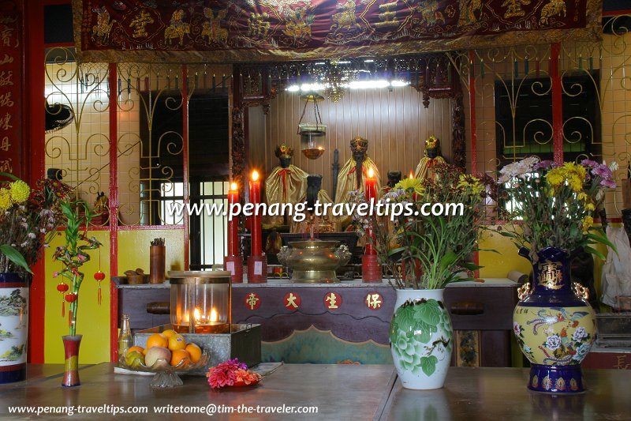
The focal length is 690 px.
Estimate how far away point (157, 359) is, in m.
1.802
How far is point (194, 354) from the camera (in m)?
1.907
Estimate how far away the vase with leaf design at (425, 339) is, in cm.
175.3
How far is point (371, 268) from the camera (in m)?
3.805
